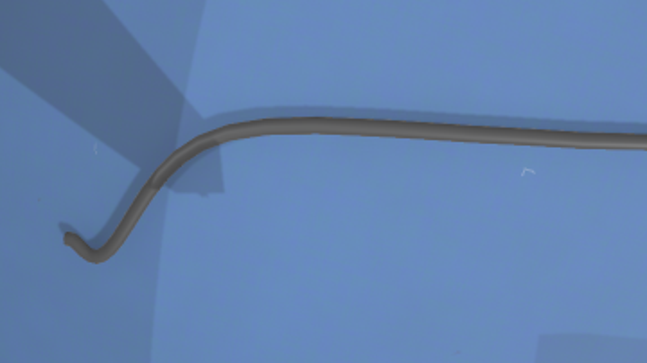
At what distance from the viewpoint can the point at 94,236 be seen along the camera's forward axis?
19.5cm

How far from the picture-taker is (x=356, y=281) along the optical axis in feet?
0.61

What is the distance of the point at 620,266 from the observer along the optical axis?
6.71 inches

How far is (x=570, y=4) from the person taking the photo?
0.15 meters

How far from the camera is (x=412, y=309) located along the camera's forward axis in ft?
0.61

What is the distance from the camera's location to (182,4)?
164 mm

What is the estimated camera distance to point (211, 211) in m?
0.18

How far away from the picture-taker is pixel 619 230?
0.17 m

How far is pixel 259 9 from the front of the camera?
162 mm
